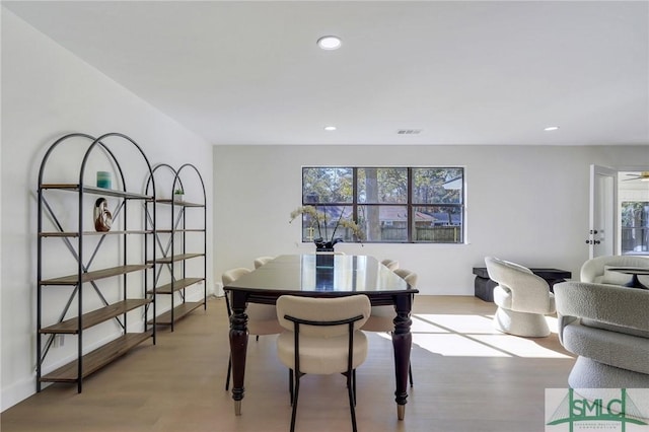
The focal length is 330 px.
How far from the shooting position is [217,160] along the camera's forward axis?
5.46 meters

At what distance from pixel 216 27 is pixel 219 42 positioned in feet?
0.55

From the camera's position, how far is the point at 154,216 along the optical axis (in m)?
3.29

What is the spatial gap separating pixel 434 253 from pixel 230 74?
4.10 m

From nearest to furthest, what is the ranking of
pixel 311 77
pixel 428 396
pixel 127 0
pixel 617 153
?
pixel 127 0
pixel 428 396
pixel 311 77
pixel 617 153

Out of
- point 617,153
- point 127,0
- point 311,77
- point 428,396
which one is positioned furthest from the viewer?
point 617,153

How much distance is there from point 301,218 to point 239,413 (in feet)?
11.8

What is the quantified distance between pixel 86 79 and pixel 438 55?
2801 mm

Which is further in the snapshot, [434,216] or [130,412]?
[434,216]

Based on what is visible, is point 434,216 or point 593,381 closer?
point 593,381

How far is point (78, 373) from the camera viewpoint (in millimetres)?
2281

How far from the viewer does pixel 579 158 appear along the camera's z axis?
5.34m

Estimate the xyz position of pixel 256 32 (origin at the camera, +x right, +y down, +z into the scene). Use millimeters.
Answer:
(-458, -1224, 2197)

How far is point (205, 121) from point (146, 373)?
2.87 meters

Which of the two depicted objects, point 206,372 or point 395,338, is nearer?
point 395,338

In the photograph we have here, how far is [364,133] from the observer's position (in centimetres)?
467

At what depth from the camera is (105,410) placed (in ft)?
6.88

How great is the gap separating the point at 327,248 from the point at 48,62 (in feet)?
9.08

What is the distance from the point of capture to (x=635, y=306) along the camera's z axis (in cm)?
186

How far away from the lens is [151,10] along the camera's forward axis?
1966 mm

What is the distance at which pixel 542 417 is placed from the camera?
2.05 metres

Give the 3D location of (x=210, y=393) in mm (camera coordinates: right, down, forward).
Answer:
(-799, 1247, 2303)

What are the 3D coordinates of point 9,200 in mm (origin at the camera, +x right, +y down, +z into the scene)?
(-1981, -99, 2068)
